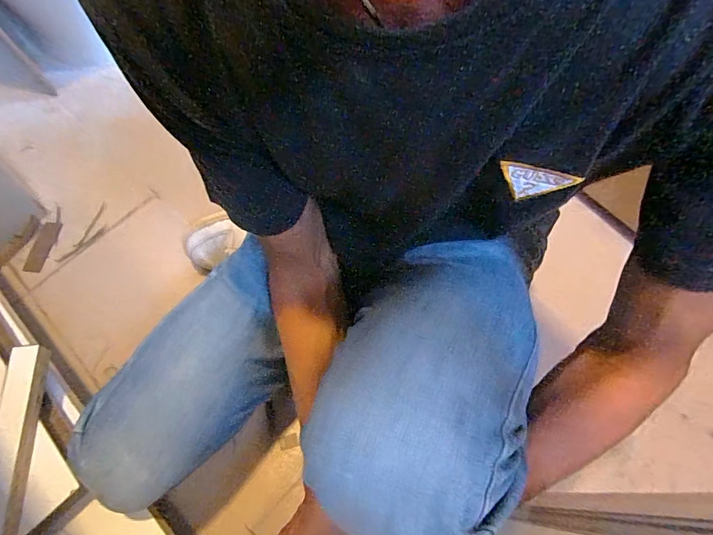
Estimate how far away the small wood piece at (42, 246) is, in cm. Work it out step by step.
Endpoints: (57, 218), (27, 273)
Actual span: about 12.7 cm
Apparent span = sqrt((57 - 27)^2 + (273 - 218)^2) = 63 px
Focal length: about 410 px
Distance from the camera = focal length * actual span / apparent span = 410 * 12.7 / 63 = 82.7 cm
